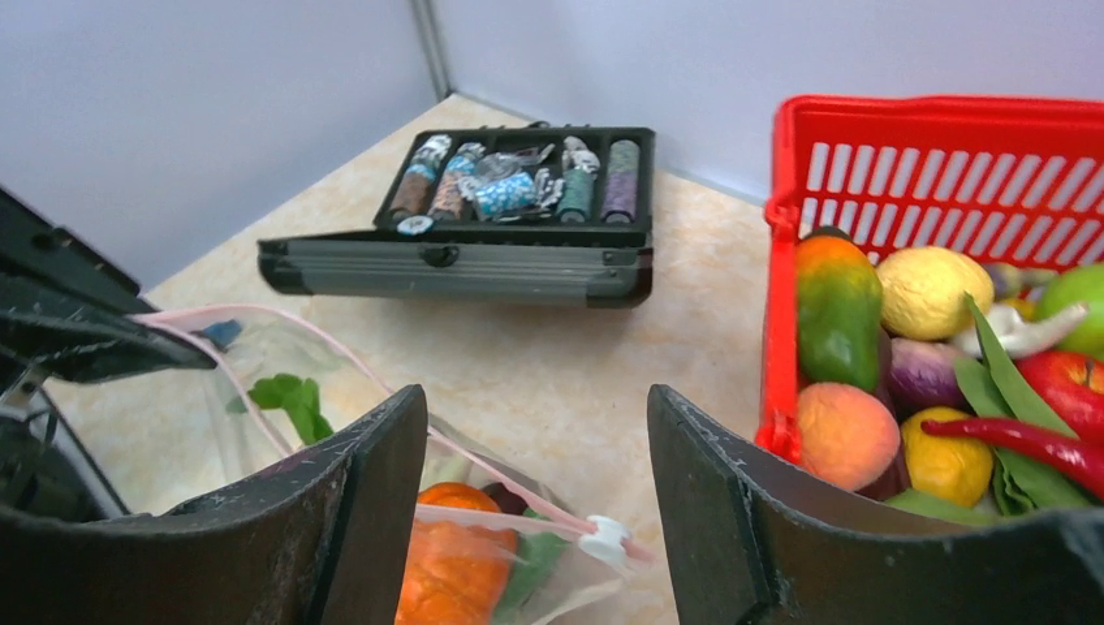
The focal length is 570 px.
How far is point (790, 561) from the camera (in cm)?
6.4
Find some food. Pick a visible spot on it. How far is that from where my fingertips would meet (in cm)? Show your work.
Where the fingertips would meet: pixel (537, 394), depth ~ 14.9 cm
Food: pixel (926, 274), depth ~ 40.2 cm
Ahead = object depth - fingertip depth = 40.2 - 14.9 = 25.3 cm
Right of the fingertips ~ 27.3 cm
Down from the fingertips ~ -5.1 cm
Distance = sqrt(ahead**2 + right**2 + down**2) = sqrt(25.3**2 + 27.3**2 + (-5.1)**2) = 37.6 cm
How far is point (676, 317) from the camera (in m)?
0.608
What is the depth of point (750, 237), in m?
0.676
